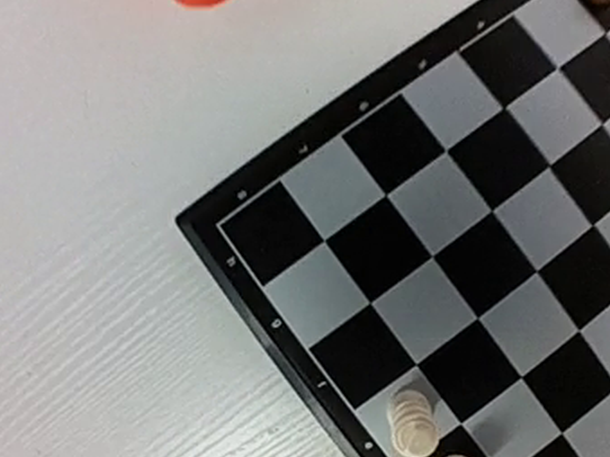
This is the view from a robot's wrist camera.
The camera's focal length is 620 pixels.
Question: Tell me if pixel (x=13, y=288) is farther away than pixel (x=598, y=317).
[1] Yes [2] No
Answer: 1

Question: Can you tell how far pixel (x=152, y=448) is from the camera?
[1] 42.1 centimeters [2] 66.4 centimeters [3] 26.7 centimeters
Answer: 3

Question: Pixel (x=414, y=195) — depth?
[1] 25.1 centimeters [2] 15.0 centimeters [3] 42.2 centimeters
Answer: 1

